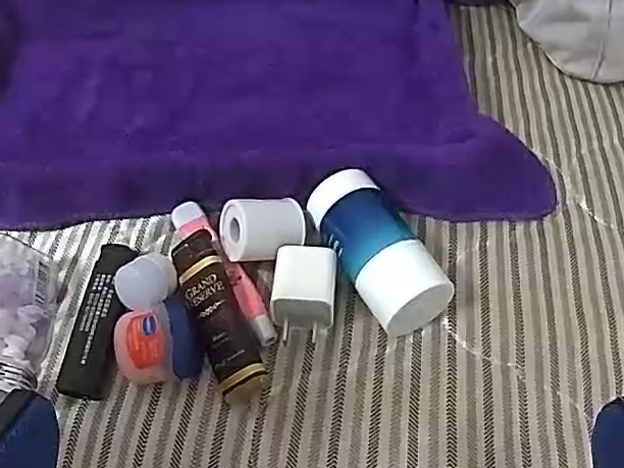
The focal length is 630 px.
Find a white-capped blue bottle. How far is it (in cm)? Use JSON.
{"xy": [384, 261], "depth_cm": 26.5}
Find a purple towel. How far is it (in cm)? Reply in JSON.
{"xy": [136, 91], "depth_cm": 38.0}
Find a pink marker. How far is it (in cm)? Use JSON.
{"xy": [187, 215], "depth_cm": 30.8}
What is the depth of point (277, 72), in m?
0.388
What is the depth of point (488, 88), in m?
0.388
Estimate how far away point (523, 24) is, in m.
0.404
